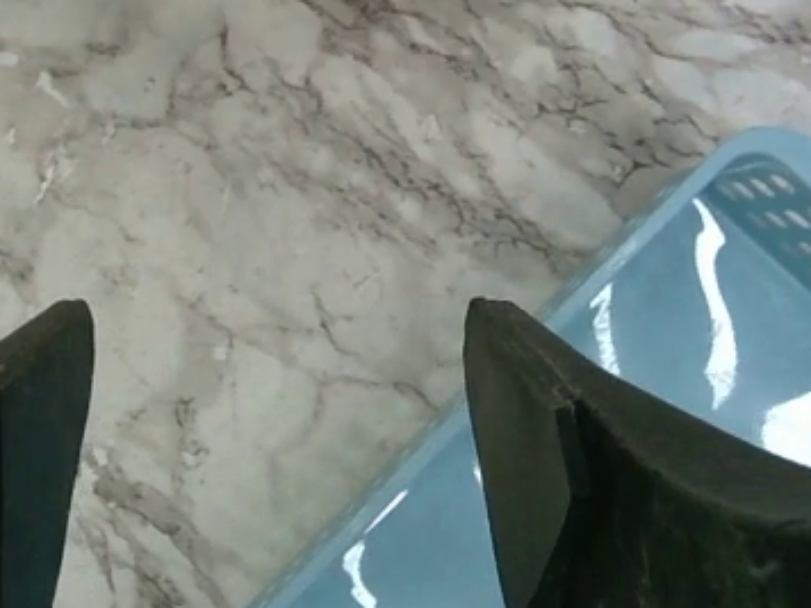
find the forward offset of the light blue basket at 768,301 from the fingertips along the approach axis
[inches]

About 4.0 inches

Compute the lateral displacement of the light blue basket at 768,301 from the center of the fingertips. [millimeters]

176 millimeters right

